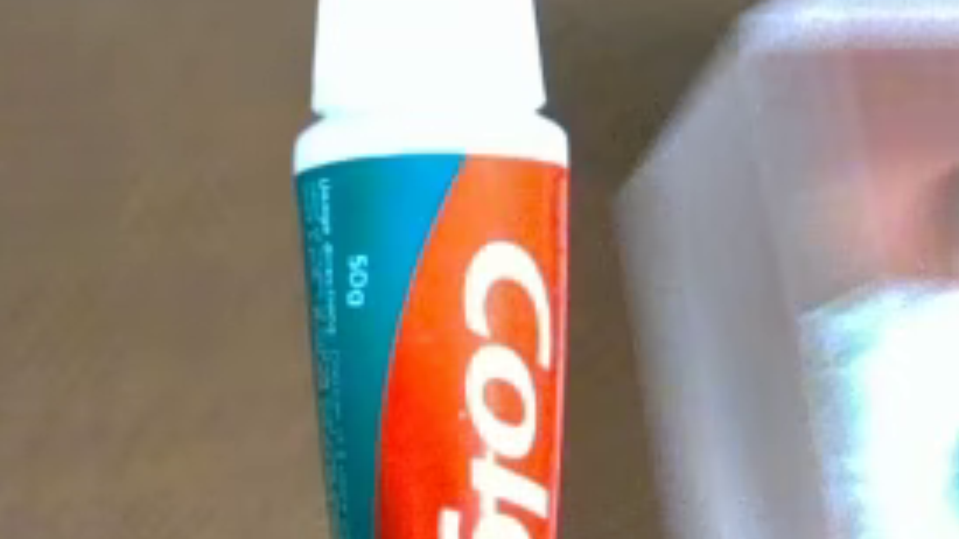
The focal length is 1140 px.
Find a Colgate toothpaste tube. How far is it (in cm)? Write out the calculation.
Pixel: (432, 155)
Endpoints: (320, 414), (558, 414)
Apparent span = 558 − 320 = 238 px
Physical span ≈ 1.7 cm
Distance = focal length × physical span / apparent span = 1140 × 1.7 / 238 = 8.1 cm
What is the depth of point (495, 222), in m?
0.077
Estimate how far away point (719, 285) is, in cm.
27.5
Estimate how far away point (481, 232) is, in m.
0.077
